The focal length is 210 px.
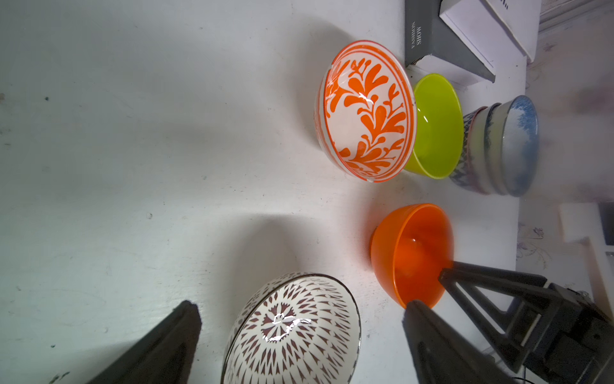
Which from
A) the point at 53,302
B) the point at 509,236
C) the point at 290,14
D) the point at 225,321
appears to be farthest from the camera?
the point at 509,236

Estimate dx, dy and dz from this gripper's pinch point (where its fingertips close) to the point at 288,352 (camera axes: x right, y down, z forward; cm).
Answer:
(-1.4, 9.1, 10.4)

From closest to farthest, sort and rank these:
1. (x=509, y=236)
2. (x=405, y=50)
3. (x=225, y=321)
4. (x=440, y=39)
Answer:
(x=225, y=321) → (x=440, y=39) → (x=405, y=50) → (x=509, y=236)

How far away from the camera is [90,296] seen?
14.4 cm

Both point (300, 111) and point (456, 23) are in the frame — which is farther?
point (456, 23)

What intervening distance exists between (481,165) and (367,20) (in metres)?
0.219

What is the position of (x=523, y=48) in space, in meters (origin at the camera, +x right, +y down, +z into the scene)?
(0.292, -0.175, 0.285)

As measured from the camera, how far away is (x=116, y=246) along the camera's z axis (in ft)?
0.493

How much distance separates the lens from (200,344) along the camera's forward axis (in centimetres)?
17.8

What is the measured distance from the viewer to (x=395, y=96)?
219mm

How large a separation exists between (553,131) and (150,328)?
2.883 feet

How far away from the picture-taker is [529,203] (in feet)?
1.889

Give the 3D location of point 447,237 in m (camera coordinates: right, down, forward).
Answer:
(0.171, 0.054, 0.256)

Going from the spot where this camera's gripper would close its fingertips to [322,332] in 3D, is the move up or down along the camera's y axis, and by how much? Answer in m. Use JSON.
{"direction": "down", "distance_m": 0.077}

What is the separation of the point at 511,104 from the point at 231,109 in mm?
315

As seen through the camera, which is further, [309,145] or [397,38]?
[397,38]

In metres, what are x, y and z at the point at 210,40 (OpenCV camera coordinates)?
(-0.077, -0.114, 0.177)

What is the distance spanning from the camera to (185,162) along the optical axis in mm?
169

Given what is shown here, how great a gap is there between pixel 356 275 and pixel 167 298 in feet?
0.639

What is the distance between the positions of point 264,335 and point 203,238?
0.098 meters

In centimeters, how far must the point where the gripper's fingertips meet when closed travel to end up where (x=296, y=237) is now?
12.5

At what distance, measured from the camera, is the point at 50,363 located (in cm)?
13.6

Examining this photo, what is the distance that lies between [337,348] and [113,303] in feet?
0.590

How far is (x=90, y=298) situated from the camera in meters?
0.144

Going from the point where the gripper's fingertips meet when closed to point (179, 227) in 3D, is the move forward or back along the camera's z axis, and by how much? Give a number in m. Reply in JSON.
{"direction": "forward", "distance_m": 0.073}

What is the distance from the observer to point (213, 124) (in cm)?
17.8

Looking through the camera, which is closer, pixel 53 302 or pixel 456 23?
pixel 53 302
